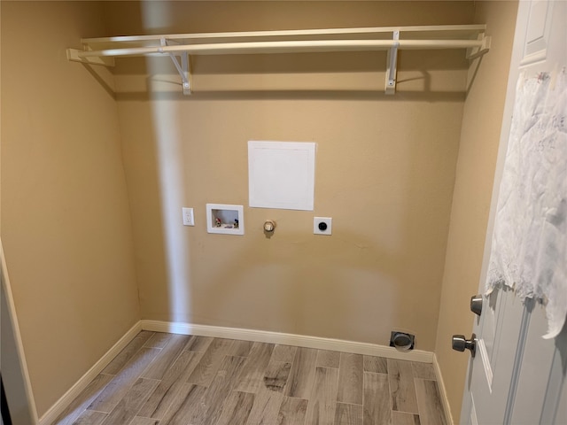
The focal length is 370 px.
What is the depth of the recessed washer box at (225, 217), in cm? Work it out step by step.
Edges: (206, 219), (243, 219)
Actual size ≈ 24.5 cm
Size in pixels = 243 - 206 = 37 px
Distance = focal length * actual size / size in pixels = 370 * 24.5 / 37 = 245.0 cm
